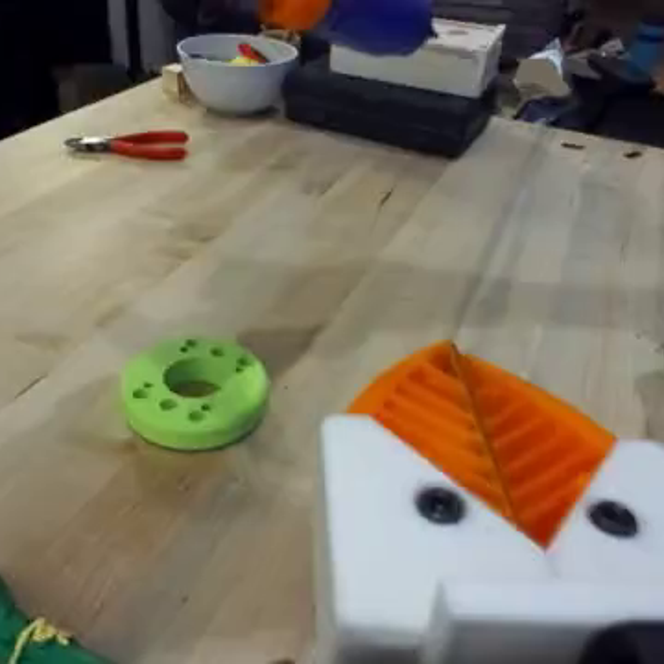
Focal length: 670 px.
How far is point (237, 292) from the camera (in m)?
0.525
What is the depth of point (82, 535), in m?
0.338
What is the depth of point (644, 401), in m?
0.449
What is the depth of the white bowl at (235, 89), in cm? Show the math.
Actual size ≈ 12.2 cm
Edge pixels: (185, 73), (284, 73)
Apparent size = 284 - 185 = 99 px
Distance from the camera = focal length · actual size / apparent size = 670 · 12.2 / 99 = 82.6 cm
